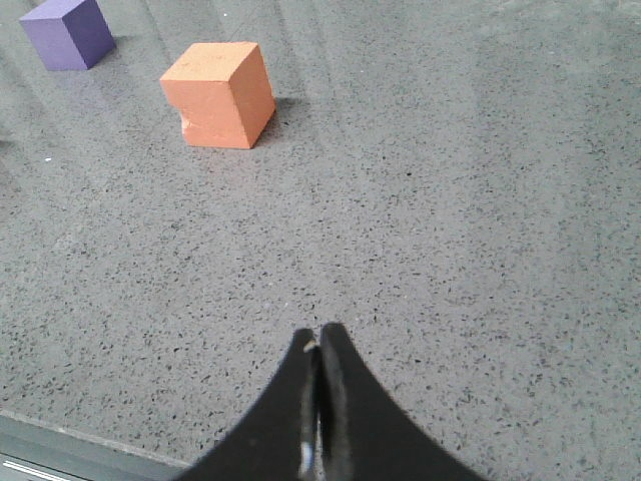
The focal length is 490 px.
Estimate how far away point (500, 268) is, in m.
0.28
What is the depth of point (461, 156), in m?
0.35
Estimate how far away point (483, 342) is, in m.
0.25
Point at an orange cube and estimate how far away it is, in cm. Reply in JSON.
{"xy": [216, 84], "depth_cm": 36.1}
